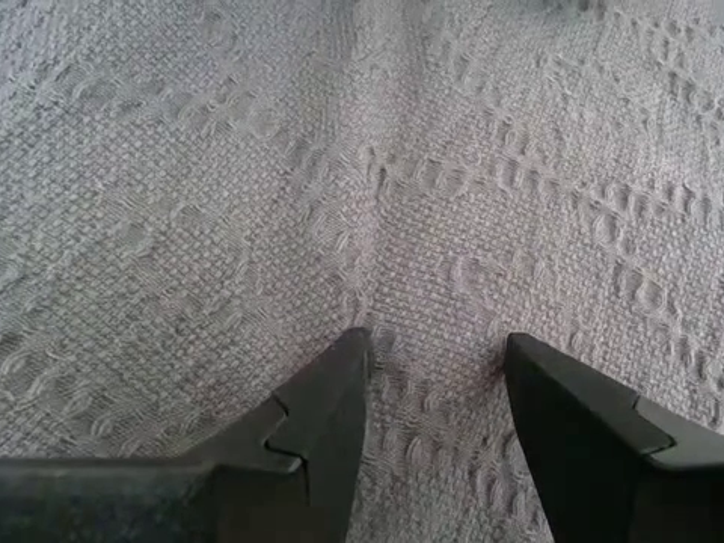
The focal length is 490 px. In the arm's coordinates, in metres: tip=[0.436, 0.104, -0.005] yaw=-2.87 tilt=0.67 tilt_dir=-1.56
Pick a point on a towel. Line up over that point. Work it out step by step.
Towel: pixel (412, 323)
Going straight down, the gripper lands at: (441, 357)
Offset right in the picture ≈ -0.006 m
Offset up in the picture ≈ 0.007 m
Picture right, in the arm's axes = (cos(yaw), sin(yaw)) = (cos(-2.87), sin(-2.87)) = (-0.963, -0.268)
Picture up, in the arm's axes = (-sin(yaw), cos(yaw)) = (0.268, -0.963)
Move = offset right · picture right + offset up · picture up = -0.006 · (-0.963, -0.268) + 0.007 · (0.268, -0.963) = (0.008, -0.005) m
New position = tip + move = (0.436, 0.104) + (0.008, -0.005) = (0.444, 0.099) m
Length of the move = √(0.008² + (-0.005)²) = 0.009 m
Lined up before the move (within 0.02 m)? 0.009 < 0.02, so yes
